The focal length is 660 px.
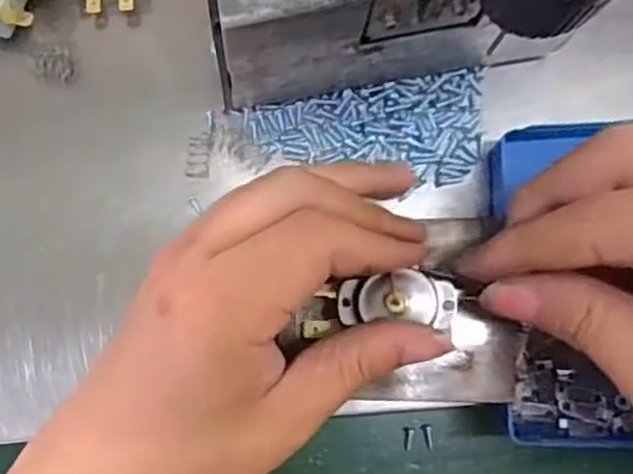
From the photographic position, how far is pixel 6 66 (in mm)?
282

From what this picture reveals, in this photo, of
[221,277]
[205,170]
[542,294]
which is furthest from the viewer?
[205,170]

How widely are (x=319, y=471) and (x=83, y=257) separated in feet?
0.446

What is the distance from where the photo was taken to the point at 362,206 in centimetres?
21.9

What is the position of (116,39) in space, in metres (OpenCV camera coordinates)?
(-0.091, -0.090, 0.295)

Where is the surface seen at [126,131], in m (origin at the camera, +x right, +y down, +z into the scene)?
(-0.083, -0.047, 0.285)

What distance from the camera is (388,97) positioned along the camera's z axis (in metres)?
0.281

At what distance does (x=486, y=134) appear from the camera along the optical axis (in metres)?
0.284

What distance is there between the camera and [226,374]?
0.184m

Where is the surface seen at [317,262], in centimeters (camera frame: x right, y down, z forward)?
(-0.1, 0.8, 19.9)

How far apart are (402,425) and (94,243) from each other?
150 mm

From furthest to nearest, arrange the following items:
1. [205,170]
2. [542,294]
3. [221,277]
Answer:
[205,170]
[542,294]
[221,277]

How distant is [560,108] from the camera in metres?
0.292

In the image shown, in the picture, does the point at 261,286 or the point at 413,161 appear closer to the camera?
the point at 261,286

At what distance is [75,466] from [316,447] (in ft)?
0.368

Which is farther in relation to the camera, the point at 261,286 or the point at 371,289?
the point at 371,289

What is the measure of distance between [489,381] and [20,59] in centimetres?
23.5

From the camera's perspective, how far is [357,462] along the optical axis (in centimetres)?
28.4

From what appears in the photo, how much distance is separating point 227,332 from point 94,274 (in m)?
0.104

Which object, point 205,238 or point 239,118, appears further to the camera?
point 239,118

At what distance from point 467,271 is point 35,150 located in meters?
0.183

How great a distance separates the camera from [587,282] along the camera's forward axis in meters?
0.219

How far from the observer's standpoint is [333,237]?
0.205m
